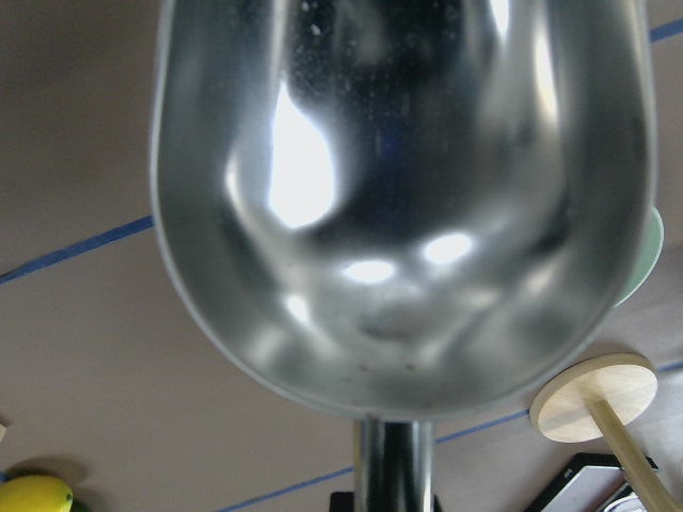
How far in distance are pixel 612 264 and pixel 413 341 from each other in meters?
0.047

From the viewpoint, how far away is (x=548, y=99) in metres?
0.100

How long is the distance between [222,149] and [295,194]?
0.057ft

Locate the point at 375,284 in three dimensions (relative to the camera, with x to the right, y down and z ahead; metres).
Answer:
(0.006, 0.005, 0.088)

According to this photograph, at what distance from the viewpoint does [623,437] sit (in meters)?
0.541

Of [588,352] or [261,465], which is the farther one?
[261,465]

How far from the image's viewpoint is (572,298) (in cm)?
9.2

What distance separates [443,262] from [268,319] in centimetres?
3.3

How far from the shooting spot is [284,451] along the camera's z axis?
565 mm

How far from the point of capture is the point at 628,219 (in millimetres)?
107

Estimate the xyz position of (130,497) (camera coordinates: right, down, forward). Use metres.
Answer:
(-0.248, 0.284, 0.575)

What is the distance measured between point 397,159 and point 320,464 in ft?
1.863

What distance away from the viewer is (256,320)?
89mm

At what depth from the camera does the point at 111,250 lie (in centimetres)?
37.5

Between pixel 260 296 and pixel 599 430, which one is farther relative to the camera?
pixel 599 430

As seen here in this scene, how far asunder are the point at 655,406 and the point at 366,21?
67.9 cm

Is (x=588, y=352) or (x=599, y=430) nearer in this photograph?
(x=588, y=352)

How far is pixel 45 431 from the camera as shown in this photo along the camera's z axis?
48.7 centimetres

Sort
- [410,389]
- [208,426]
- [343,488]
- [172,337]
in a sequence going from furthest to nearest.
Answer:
[343,488] > [208,426] > [172,337] > [410,389]

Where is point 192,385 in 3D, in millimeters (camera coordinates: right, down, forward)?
(-145, 127, 477)

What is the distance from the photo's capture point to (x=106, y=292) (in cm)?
39.8

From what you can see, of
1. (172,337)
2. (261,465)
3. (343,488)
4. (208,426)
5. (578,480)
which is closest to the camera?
(172,337)
